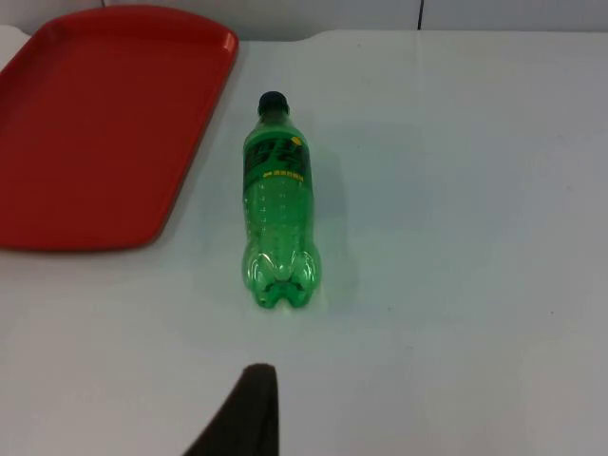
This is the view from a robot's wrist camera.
**Does moving the tray at <110, 92> to the image centre require increasing its x-coordinate?**
yes

**When handing tools across in bottom-to-top image order, which of the black cap at <273, 100> or the bottle at <281, 263> passes over last?**
the black cap

